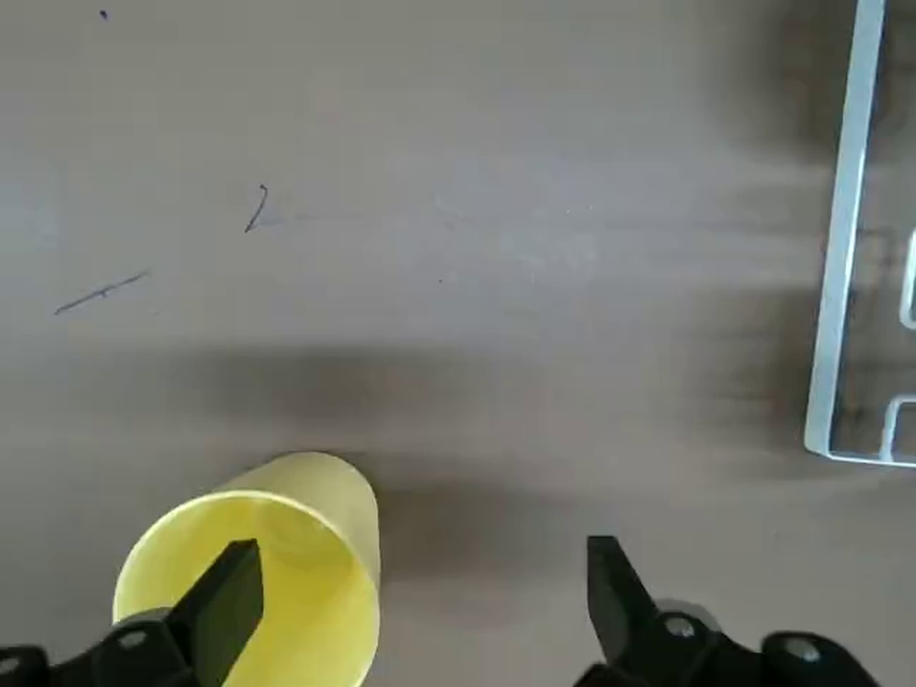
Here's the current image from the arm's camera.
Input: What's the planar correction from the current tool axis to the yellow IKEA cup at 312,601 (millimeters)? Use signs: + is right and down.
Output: [-49, 51]
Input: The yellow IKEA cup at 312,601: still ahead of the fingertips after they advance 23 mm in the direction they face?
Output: Yes
